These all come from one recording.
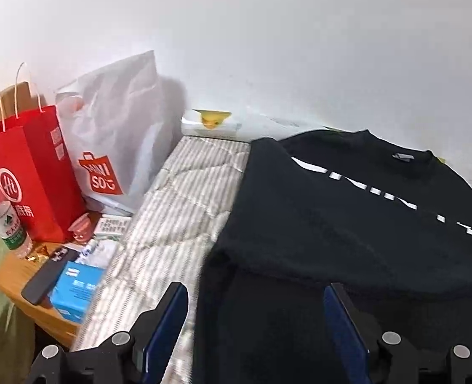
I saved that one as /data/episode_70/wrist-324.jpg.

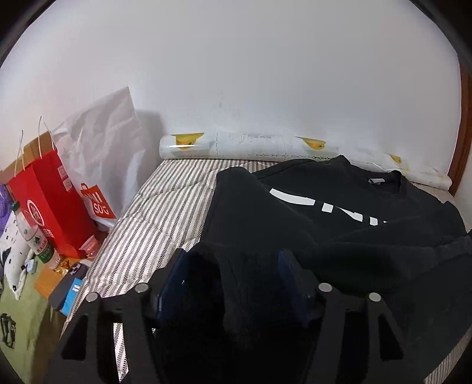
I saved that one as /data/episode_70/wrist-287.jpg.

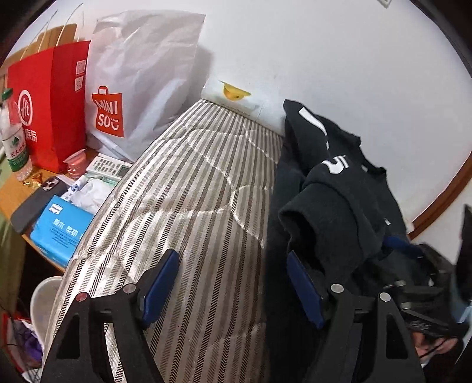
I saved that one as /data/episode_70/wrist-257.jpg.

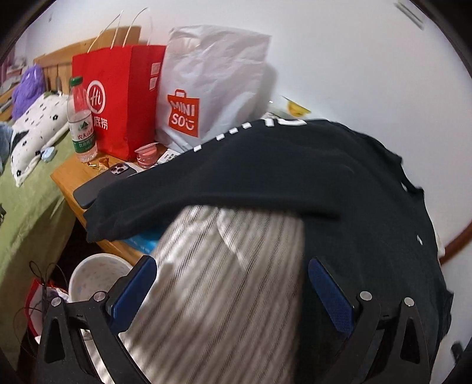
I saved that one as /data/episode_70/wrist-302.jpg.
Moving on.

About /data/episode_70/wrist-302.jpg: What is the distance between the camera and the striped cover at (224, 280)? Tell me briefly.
About 12.4 centimetres.
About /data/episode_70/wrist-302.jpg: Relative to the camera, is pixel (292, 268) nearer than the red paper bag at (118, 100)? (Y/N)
Y
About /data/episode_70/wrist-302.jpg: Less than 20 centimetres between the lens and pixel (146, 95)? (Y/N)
N
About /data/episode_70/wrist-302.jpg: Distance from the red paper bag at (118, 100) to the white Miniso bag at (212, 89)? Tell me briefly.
About 19.1 centimetres.
